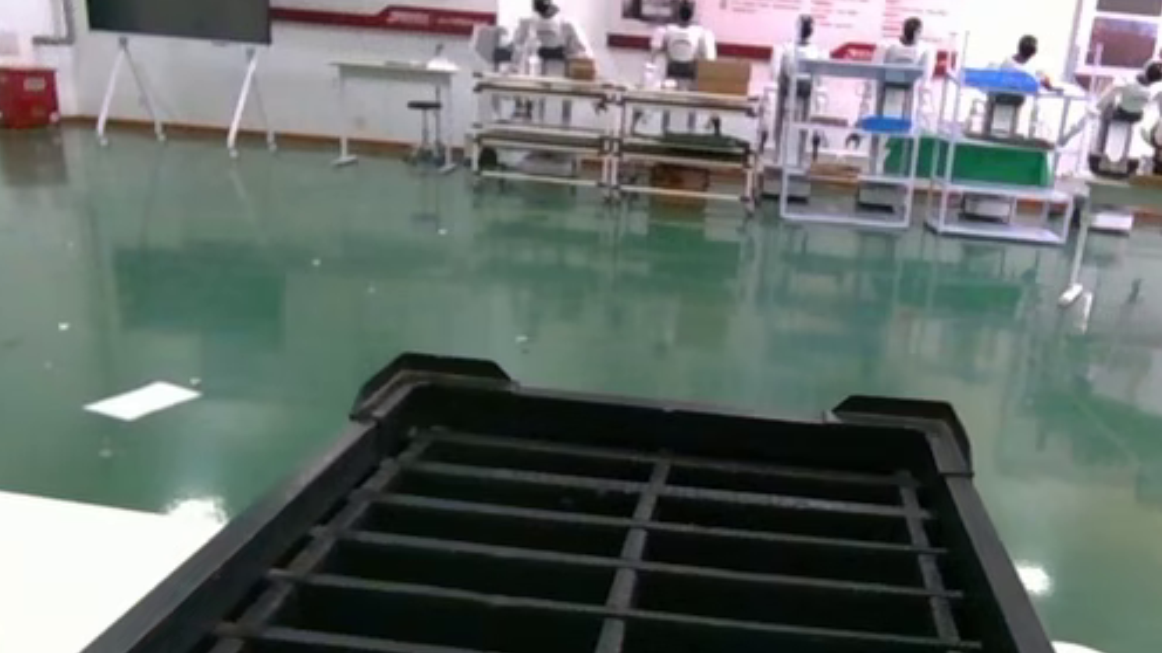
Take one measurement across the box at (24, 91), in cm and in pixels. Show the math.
Real span ≈ 44.2 cm
Opposite edges: (24, 66), (24, 127)
Apparent span = 127 - 66 = 61 px
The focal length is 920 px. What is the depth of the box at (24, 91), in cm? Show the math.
Distance from the camera = focal length * real span / apparent span = 920 * 44.2 / 61 = 666.6 cm
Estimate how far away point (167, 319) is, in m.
3.304
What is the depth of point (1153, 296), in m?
4.998
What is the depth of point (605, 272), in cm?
441.9
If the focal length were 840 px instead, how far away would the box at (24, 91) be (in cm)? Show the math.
Distance from the camera = focal length * real span / apparent span = 840 * 44.2 / 61 = 608.7 cm
